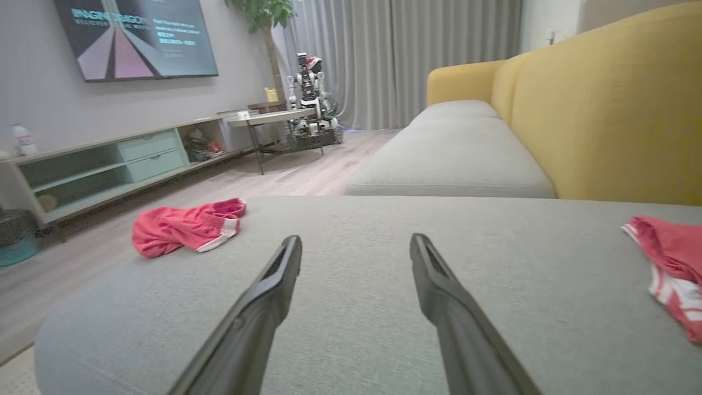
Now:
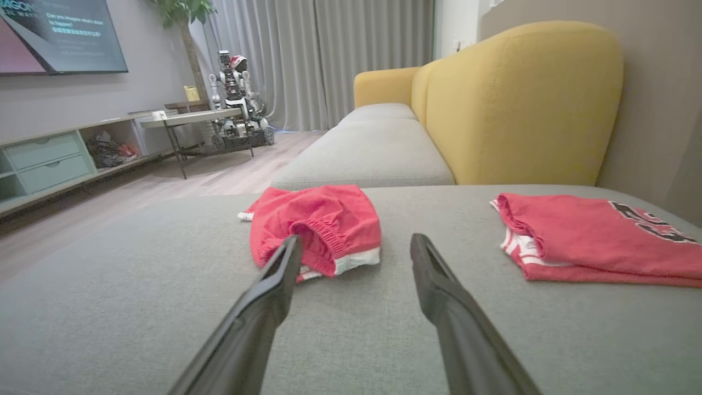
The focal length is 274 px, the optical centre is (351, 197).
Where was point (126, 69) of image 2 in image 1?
[217, 73]
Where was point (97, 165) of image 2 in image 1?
[190, 159]
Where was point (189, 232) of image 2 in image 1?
[271, 232]
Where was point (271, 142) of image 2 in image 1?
[340, 141]
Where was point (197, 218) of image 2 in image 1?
[278, 218]
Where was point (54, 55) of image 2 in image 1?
[160, 62]
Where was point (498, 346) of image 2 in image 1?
on the gripper
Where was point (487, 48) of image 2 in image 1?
[608, 37]
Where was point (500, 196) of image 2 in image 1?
[638, 221]
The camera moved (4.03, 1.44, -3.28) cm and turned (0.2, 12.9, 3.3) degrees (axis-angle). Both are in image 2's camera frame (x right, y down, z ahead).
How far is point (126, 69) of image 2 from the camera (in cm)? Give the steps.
Match in image 1: (217, 73)
Lens distortion: too large to triangulate
Depth by eye: about 249.5 cm
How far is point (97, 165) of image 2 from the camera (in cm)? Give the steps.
Match in image 1: (190, 159)
Lens distortion: too large to triangulate
Depth by eye: about 209.9 cm
